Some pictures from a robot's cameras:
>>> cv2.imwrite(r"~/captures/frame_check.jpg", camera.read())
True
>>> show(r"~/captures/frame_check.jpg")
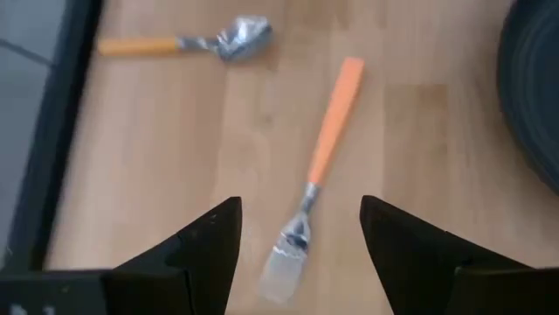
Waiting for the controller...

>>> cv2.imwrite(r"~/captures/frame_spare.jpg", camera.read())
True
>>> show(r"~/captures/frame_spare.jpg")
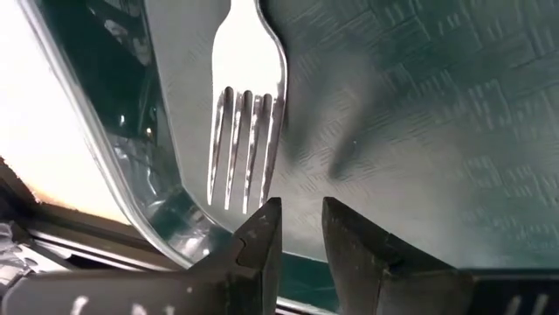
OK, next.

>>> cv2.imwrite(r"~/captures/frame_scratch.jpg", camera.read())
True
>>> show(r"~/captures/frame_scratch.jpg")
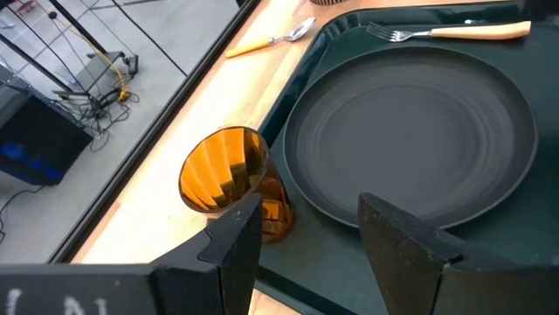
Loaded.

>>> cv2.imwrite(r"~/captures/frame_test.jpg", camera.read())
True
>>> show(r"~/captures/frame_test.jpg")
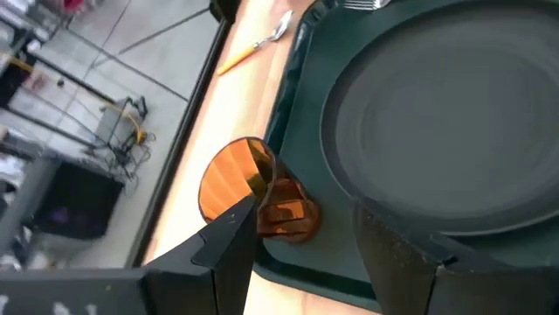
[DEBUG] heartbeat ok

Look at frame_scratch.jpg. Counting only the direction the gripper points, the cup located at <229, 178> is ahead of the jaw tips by 20 cm.
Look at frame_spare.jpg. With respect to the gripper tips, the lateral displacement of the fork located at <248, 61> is 2 cm left.
